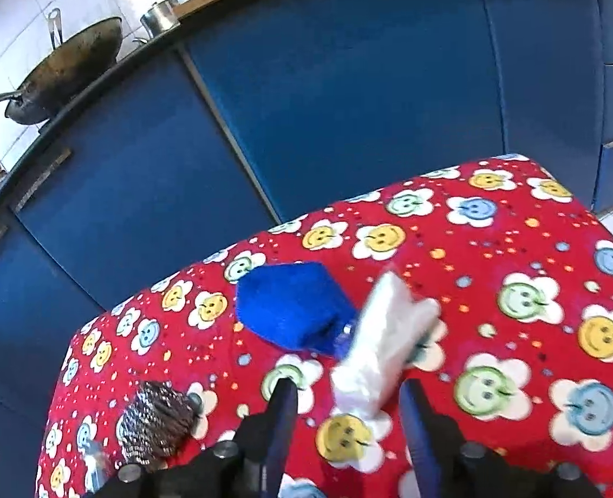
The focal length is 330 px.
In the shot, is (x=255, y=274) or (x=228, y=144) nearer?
(x=255, y=274)

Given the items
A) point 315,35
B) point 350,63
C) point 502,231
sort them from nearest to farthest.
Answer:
1. point 502,231
2. point 315,35
3. point 350,63

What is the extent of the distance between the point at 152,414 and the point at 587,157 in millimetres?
992

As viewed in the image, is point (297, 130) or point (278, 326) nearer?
point (278, 326)

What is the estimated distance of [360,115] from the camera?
47.8 cm

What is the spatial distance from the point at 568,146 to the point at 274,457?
860 mm

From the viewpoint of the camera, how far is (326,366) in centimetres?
17.9

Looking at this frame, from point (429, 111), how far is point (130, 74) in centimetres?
45.6

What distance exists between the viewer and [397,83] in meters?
0.457

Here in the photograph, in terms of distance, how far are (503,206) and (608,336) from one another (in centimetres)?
12.5

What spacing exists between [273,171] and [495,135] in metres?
0.421

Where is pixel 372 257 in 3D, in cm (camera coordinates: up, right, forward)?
(-0.6, 4.6, 22.7)

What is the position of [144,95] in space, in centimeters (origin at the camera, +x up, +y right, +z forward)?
(22.0, -22.7, 38.9)

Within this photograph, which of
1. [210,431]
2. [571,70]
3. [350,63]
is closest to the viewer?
[210,431]

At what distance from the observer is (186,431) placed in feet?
0.574

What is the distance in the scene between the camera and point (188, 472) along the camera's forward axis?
7.0 cm

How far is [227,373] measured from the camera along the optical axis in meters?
0.204

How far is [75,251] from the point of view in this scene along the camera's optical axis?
47.7cm

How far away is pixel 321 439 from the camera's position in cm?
14.6

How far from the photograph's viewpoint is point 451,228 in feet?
0.711

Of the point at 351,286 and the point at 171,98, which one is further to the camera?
the point at 171,98

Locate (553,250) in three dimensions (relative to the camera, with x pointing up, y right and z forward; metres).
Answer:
(0.005, 0.153, 0.167)

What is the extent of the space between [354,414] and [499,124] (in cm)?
60.2
